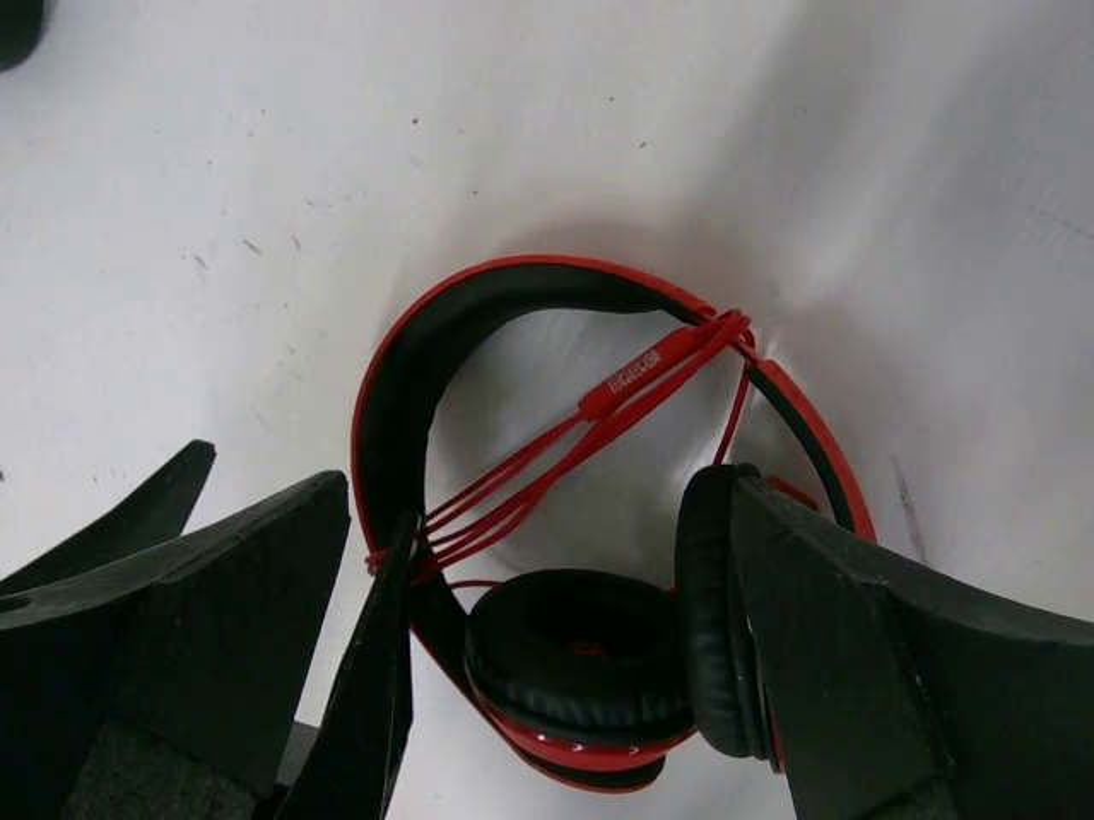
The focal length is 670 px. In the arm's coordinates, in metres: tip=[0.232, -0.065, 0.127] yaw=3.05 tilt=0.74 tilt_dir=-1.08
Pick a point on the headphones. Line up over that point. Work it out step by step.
Headphones: pixel (594, 670)
Spot straight below the gripper: (654, 405)
Error right in the picture ≈ -0.003 m
Error up in the picture ≈ -0.075 m
Picture right, in the arm's axes = (cos(yaw), sin(yaw)) = (cos(3.05), sin(3.05)) = (-0.996, 0.091)
Picture up, in the arm's axes = (-sin(yaw), cos(yaw)) = (-0.091, -0.996)
Move = error right · picture right + error up · picture up = -0.003 · (-0.996, 0.091) + (-0.075) · (-0.091, -0.996) = (0.010, 0.074) m
Goal = tip + move = (0.232, -0.065) + (0.010, 0.074) = (0.242, 0.009) m
Distance to move = √(0.010² + 0.074²) = 0.075 m
Lined up before the move (within 0.02 m)? 0.075 ≥ 0.02, so no
